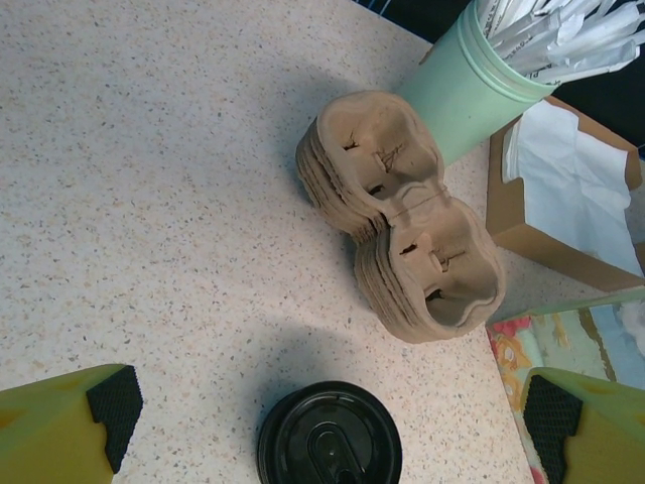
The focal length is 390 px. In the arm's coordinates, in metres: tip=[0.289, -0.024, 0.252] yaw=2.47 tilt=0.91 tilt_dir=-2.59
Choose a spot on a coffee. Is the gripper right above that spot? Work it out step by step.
Coffee: pixel (330, 442)
Going straight down, the gripper lands at: (203, 387)
Offset right in the image ≈ 0.084 m
Offset up in the image ≈ -0.035 m
Image right, in the arm's axes = (cos(yaw), sin(yaw)) = (cos(2.47), sin(2.47)) = (-0.783, 0.622)
Image up, in the arm's axes = (-sin(yaw), cos(yaw)) = (-0.622, -0.783)
Move = offset right × image right + offset up × image up = 0.084 × (-0.783, 0.622) + (-0.035) × (-0.622, -0.783) = (-0.044, 0.080) m
Goal = tip + move = (0.289, -0.024) + (-0.044, 0.080) = (0.245, 0.056) m
Length of the move = √((-0.044)² + 0.080²) = 0.091 m
Lined up (within 0.02 m)? 0.091 ≥ 0.02, so no
